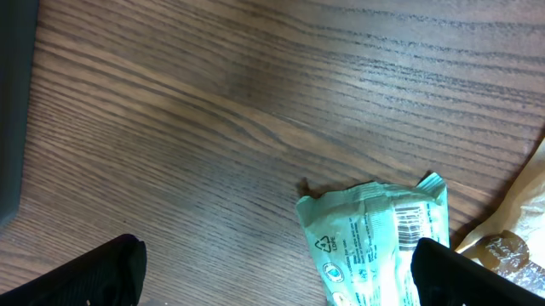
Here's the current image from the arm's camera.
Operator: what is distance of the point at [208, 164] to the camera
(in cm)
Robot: 17.2 centimeters.
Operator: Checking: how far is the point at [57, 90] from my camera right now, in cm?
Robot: 16.9 centimeters.
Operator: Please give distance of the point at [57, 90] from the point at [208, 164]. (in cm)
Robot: 10.4 centimeters.
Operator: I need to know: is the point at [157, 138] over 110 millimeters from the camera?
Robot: Yes.
